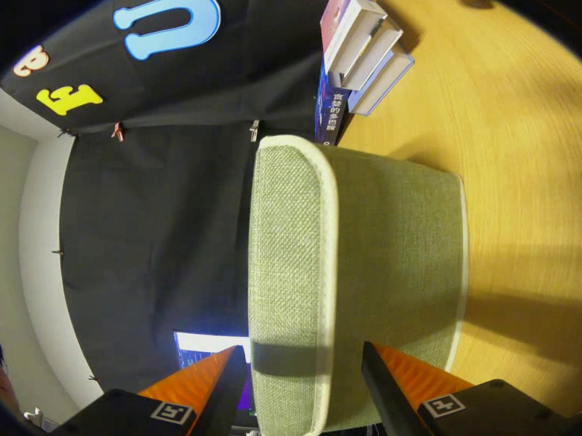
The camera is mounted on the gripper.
Comparing how far pixel [382, 121] and pixel [189, 315] are from the camera, the nearer is pixel [382, 121].
Of pixel [271, 215] and pixel [224, 272], the camera is closer to pixel [271, 215].
Pixel [458, 158] has a depth from the camera of 7.5 inches.
The camera's distance to pixel [155, 207] comes out to 41.6 inches.
The range from the camera to pixel [214, 280] is 40.3 inches.
As the crow flies, pixel [224, 272] to pixel [155, 207] is 19.1 inches.
As the crow flies, pixel [214, 280] to pixel [458, 158] is 40.8 inches.
